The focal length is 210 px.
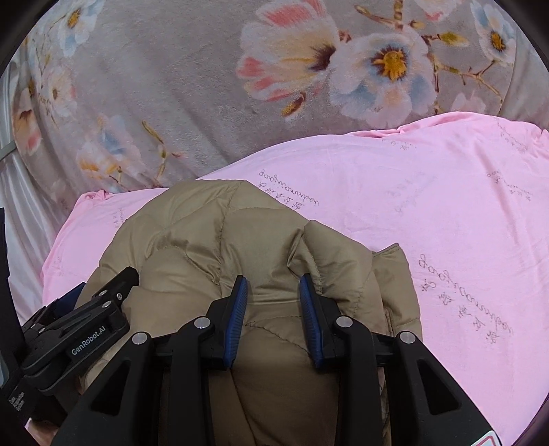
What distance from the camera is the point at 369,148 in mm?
280

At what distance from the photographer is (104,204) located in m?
0.413

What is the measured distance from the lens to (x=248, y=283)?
11.9cm

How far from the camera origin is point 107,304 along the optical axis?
3.42 inches

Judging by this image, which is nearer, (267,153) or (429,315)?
(429,315)

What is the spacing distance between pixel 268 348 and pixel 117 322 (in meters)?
0.088

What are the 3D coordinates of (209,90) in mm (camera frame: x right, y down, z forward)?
(-113, -236, 289)

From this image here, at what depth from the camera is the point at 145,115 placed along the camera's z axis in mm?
310

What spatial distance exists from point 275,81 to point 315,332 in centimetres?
34.9

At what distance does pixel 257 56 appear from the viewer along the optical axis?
245mm

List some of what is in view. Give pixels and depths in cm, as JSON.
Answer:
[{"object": "jacket", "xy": [213, 240], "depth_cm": 13.3}, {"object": "pink sheet", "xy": [446, 213], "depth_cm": 16.7}]

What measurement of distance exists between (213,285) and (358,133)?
0.356 metres

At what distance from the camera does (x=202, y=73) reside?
26.2cm

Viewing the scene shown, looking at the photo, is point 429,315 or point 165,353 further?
point 429,315

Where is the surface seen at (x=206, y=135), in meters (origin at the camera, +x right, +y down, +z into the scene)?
(-0.133, -0.180, 0.358)

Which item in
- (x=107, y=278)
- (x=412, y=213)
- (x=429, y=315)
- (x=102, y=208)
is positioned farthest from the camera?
(x=102, y=208)

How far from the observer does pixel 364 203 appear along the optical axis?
21.3 cm

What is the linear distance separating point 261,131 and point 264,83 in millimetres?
94
